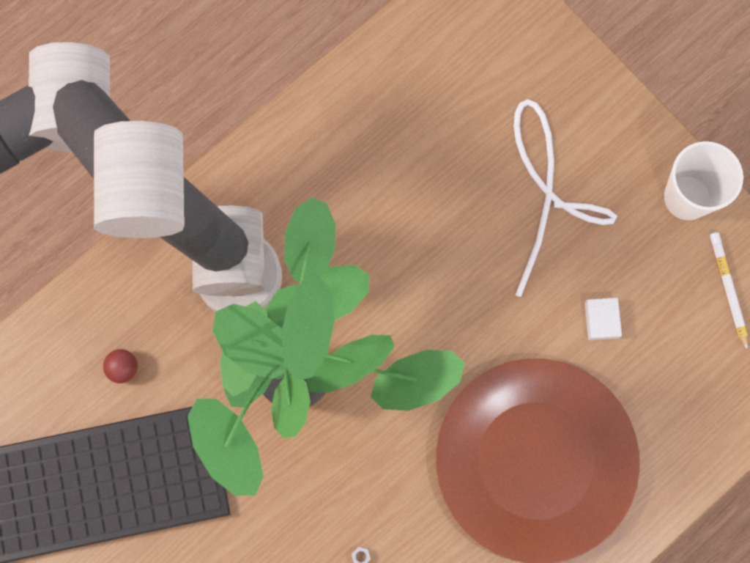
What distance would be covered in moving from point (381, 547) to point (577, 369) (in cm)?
30.4

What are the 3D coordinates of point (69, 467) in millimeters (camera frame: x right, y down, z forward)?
(-348, 211, 1483)

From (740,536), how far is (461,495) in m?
1.00

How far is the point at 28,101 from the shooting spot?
121.7 centimetres

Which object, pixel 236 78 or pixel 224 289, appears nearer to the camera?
pixel 224 289

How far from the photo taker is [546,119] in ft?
5.19

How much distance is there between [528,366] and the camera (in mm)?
1512

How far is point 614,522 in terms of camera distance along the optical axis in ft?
4.84

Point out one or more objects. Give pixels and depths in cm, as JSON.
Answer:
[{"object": "ball", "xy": [120, 366], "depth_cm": 148.4}]

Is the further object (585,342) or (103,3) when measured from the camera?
(103,3)

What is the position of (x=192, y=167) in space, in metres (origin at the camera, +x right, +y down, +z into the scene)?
(-0.220, -0.137, 1.572)

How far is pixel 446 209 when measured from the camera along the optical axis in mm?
1565

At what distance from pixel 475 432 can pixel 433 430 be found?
0.05 m

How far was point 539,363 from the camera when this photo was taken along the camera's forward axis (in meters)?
1.51

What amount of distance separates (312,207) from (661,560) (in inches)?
50.14

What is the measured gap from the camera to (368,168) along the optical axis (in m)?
1.57

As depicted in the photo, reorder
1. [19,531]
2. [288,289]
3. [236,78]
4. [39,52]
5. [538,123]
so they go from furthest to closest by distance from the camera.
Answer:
[236,78], [538,123], [19,531], [288,289], [39,52]

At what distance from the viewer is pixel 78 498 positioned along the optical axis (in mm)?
1476
